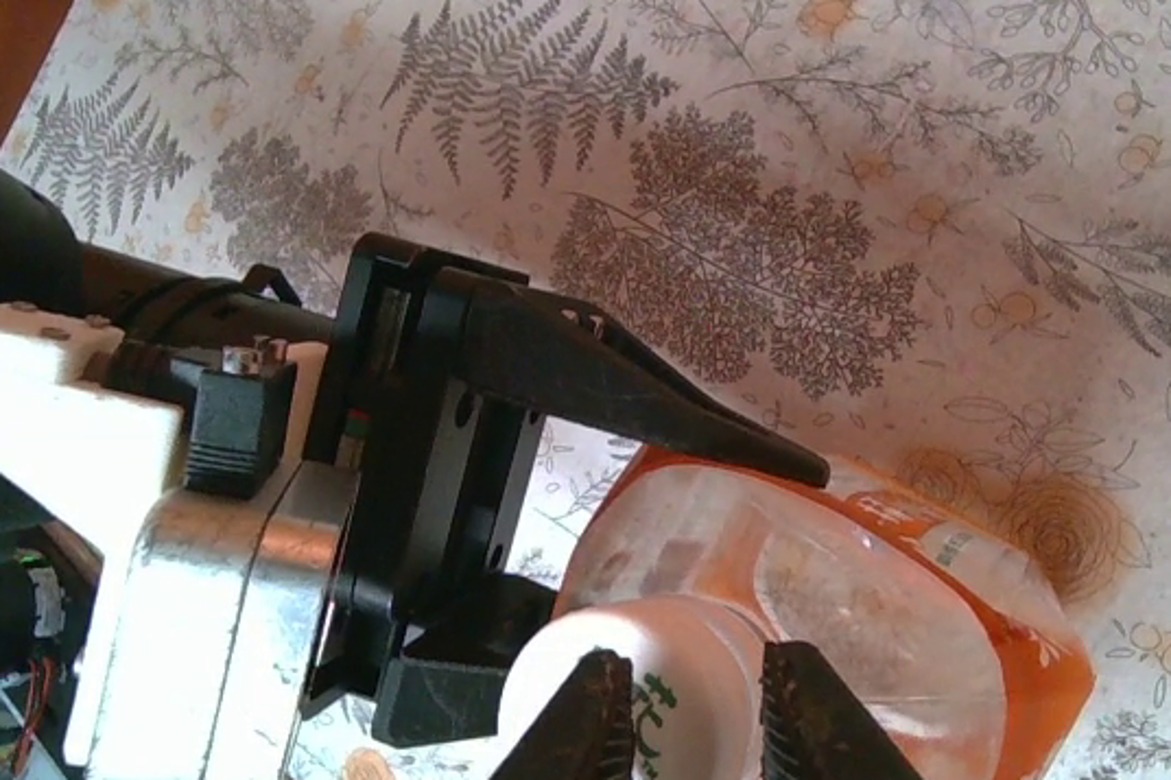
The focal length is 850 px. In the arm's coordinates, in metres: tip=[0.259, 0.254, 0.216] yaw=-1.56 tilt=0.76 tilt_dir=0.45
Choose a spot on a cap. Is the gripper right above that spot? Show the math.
Cap: pixel (693, 733)
Spot straight below the gripper: (716, 680)
Error right in the image: about -0.002 m
Error up in the image: about -0.006 m
Image right, in the arm's axes = (cos(yaw), sin(yaw)) = (cos(-1.56), sin(-1.56)) = (0.011, -1.000)
Image up, in the arm's axes = (-sin(yaw), cos(yaw)) = (1.000, 0.011)
Move = error right * image right + error up * image up = -0.002 * (0.011, -1.000) + (-0.006) * (1.000, 0.011) = (-0.006, 0.002) m
Goal = tip + move = (0.259, 0.254) + (-0.006, 0.002) = (0.253, 0.256) m
Distance to move = sqrt((-0.006)^2 + 0.002^2) = 0.006 m
Lined up (within 0.02 m)? 0.006 < 0.02, so yes
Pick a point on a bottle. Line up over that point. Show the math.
Bottle: pixel (907, 612)
Spot straight below the gripper: (716, 680)
Error right in the image: about 0.014 m
Error up in the image: about 0.006 m
Image right, in the arm's axes = (cos(yaw), sin(yaw)) = (cos(-1.56), sin(-1.56)) = (0.011, -1.000)
Image up, in the arm's axes = (-sin(yaw), cos(yaw)) = (1.000, 0.011)
Move = error right * image right + error up * image up = 0.014 * (0.011, -1.000) + 0.006 * (1.000, 0.011) = (0.006, -0.014) m
Goal = tip + move = (0.259, 0.254) + (0.006, -0.014) = (0.265, 0.240) m
Distance to move = sqrt(0.006^2 + (-0.014)^2) = 0.015 m
Lined up to begin with (within 0.02 m)? 0.015 < 0.02, so yes
